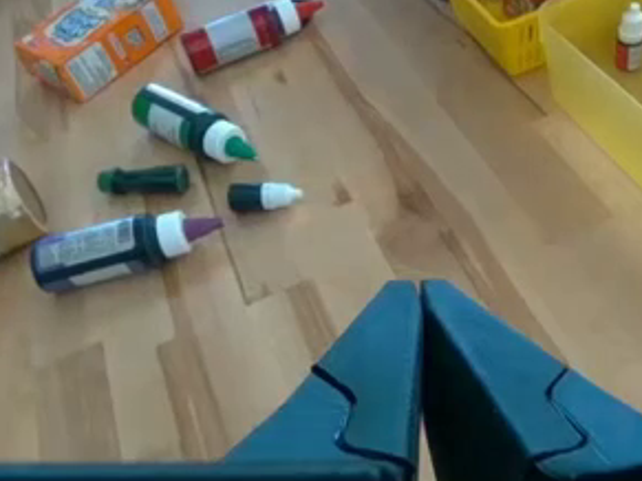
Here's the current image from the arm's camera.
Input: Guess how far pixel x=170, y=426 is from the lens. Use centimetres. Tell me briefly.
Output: The estimated depth of pixel x=170, y=426 from the camera is 39 centimetres.
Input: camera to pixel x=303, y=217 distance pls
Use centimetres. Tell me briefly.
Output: From the lens, pixel x=303, y=217 is about 47 centimetres away.
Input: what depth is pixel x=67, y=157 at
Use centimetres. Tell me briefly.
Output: The camera sees pixel x=67, y=157 at a depth of 56 centimetres.
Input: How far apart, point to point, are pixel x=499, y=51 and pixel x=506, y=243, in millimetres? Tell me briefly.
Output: The real-world distance between pixel x=499, y=51 and pixel x=506, y=243 is approximately 155 millimetres.
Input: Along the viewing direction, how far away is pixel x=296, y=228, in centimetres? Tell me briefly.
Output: Pixel x=296, y=228 is at a depth of 46 centimetres.
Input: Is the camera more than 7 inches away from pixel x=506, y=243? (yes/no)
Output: Yes.
